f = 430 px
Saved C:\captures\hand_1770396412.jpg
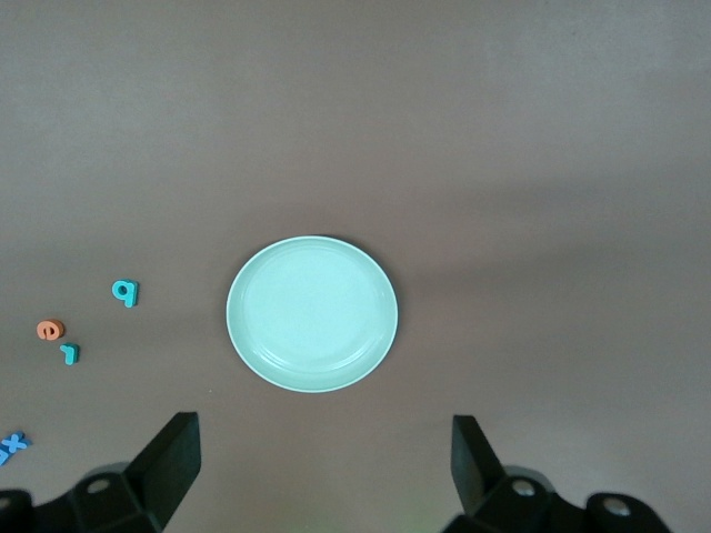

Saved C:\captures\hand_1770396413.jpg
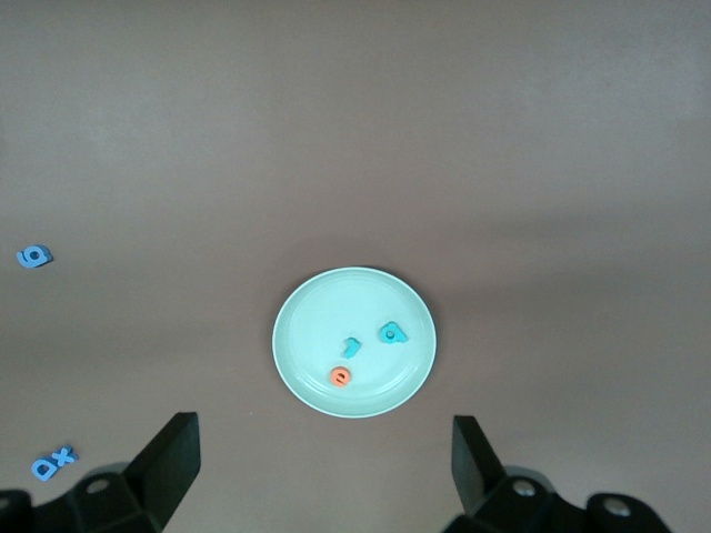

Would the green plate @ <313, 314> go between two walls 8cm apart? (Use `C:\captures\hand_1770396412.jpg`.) no
